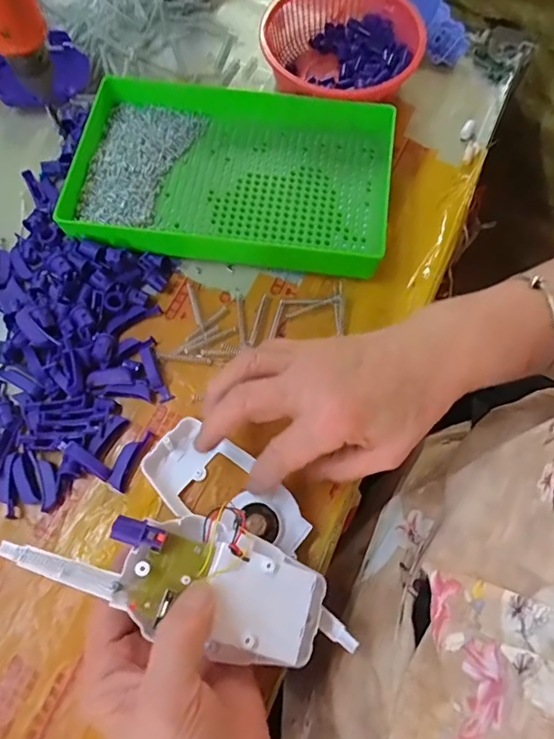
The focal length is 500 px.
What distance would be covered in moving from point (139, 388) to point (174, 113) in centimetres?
24.1

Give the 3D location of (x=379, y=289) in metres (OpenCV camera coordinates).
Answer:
(0.079, -0.061, 0.381)

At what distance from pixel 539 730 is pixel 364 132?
40.6cm

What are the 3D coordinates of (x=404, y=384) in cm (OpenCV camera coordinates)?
(7.1, 0.9, 27.9)

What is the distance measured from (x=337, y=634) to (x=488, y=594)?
9.7 cm

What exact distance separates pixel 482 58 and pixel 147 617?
20.96 inches

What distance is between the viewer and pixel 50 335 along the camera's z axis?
1.153 feet

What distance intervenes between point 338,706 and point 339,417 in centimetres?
16.6

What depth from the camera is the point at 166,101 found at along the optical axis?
42.4 centimetres

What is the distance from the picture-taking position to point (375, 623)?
0.30 meters

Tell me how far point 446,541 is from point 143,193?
0.33 metres

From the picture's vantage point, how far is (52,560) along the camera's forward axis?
0.808 ft

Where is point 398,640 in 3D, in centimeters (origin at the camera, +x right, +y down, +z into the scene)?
(6.9, 15.3, 28.1)

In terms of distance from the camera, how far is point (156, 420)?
34.8 centimetres

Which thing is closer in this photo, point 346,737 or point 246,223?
point 346,737

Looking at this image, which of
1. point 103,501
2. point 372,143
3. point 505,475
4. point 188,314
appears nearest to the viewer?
point 505,475

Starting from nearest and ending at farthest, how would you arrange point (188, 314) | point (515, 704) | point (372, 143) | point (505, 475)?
point (515, 704), point (505, 475), point (188, 314), point (372, 143)

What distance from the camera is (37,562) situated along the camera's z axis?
24.3 cm

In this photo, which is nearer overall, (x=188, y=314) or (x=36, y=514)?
(x=36, y=514)

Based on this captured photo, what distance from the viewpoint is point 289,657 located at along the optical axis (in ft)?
0.85

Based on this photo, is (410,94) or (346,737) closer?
(346,737)

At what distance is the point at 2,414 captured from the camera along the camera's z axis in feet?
1.11

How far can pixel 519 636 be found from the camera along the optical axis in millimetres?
206
